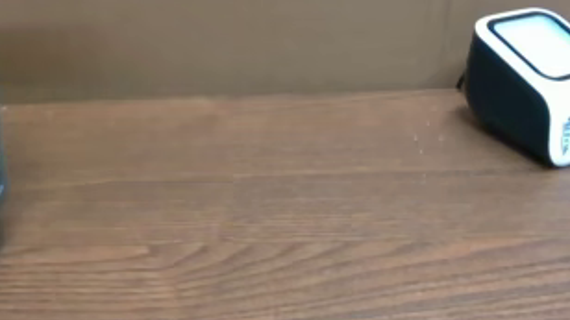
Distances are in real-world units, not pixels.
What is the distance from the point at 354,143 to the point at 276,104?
0.361 feet

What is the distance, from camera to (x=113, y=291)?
36.3 cm

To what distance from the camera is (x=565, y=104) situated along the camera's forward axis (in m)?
0.464

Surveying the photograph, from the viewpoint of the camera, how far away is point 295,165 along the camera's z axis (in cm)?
49.8

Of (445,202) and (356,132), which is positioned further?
(356,132)

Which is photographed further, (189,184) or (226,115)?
(226,115)

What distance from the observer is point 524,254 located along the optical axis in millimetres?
393

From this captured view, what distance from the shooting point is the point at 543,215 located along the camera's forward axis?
16.92 inches

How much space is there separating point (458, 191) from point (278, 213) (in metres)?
0.137

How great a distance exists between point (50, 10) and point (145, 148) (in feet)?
0.650

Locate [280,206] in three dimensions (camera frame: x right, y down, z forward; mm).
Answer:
(-4, 34, 445)

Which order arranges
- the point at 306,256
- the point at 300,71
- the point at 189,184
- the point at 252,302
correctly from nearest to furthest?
the point at 252,302, the point at 306,256, the point at 189,184, the point at 300,71

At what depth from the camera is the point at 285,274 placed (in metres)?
0.377

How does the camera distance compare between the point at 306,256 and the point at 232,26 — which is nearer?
the point at 306,256

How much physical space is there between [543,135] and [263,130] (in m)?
0.231

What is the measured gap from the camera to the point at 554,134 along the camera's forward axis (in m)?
0.469

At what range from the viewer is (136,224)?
425 millimetres

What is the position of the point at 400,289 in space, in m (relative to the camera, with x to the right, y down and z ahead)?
(0.068, 0.078, 0.365)

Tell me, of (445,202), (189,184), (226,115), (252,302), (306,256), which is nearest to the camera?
(252,302)

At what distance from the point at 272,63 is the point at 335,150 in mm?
152

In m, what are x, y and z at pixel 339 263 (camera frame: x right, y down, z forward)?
(0.034, 0.066, 0.386)

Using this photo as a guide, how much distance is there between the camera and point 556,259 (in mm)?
389

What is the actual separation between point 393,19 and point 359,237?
0.278 metres
